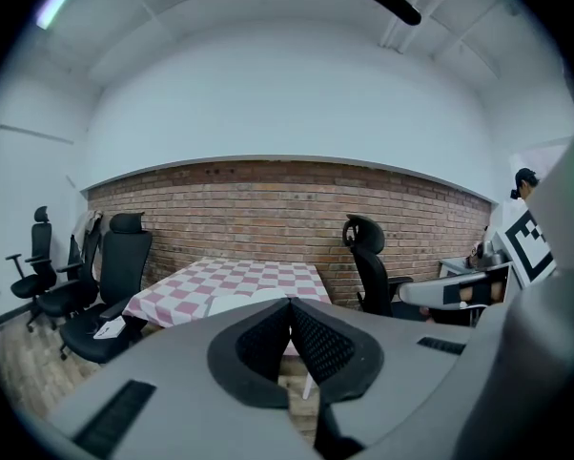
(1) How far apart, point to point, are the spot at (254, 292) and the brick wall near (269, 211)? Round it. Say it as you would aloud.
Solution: twenty-one inches
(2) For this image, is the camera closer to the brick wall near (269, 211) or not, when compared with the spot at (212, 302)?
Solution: no
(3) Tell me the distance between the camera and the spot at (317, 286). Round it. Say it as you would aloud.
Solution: twenty-six inches
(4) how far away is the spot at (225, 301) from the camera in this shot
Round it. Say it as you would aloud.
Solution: nineteen inches
